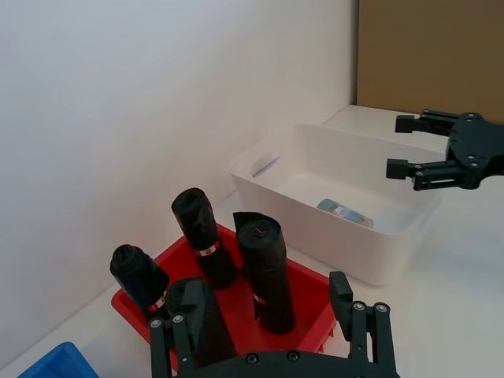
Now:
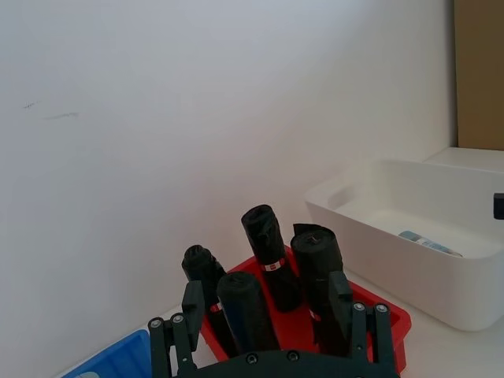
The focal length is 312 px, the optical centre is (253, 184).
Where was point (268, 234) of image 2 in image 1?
[204, 222]
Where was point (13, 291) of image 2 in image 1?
out of view
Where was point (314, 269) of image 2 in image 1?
[262, 262]
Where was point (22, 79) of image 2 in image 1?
out of view
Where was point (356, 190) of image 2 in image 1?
[276, 156]
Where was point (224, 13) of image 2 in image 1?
out of view
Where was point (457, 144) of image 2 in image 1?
[355, 102]
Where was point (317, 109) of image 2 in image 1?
[235, 71]
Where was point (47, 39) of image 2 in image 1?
out of view
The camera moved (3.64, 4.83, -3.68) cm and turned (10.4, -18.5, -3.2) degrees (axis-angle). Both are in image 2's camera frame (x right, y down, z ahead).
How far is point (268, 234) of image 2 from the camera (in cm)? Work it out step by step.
In image 1: (204, 222)
Lens distortion: small
With the camera's turn undone = (204, 222) rotated by (-10.4, 18.5, 3.2) degrees = (302, 282)
Parallax in y = 282 - 234 = 48 px
Pixels from centre = 282 - 184 = 98 px
Depth = (focal length · move down - pixels from centre · move ahead) / parallax = (312 · 4.83 - 98 · (-3.68)) / 48 = (1506.96 - (-360.64)) / 48 = 1867.6 / 48 = 38.9 cm
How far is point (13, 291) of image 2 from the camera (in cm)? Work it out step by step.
In image 1: out of view, so can't triangulate
Depth ≈ 42.0 cm
